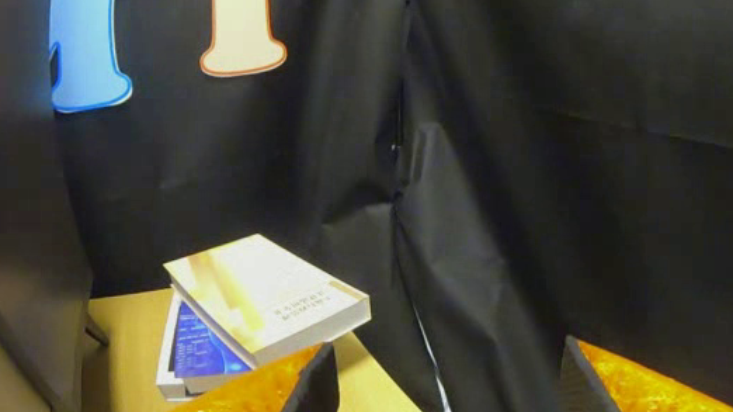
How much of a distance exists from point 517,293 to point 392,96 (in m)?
0.520

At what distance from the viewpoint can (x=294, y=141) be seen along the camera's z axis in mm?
915

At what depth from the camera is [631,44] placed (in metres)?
0.442

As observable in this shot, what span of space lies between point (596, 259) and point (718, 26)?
41.2 centimetres

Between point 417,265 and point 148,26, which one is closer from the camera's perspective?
point 148,26

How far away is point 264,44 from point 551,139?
56.9 centimetres

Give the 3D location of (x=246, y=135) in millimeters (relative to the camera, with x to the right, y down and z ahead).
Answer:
(-238, -149, 848)

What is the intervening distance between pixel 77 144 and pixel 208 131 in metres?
0.255

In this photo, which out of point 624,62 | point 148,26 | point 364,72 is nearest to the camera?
point 624,62

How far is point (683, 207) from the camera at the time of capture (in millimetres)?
446

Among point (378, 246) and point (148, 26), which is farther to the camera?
point (378, 246)

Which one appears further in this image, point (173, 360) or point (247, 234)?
point (247, 234)

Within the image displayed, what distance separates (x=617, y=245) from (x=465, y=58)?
0.440 meters

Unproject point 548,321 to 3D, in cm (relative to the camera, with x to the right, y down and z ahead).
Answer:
(32.2, 24.7, 74.9)

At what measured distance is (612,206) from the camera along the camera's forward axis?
1.784 feet

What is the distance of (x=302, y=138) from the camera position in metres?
0.926

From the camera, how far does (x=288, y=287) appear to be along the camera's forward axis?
580mm

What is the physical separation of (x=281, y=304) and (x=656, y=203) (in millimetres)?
493

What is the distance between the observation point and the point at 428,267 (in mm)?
927

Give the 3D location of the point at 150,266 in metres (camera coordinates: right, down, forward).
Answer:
(-0.426, 0.140, 0.806)

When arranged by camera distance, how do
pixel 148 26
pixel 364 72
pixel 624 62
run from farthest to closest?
pixel 364 72 > pixel 148 26 > pixel 624 62

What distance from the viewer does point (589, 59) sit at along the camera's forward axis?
1.654ft

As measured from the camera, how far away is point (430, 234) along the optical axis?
36.67 inches
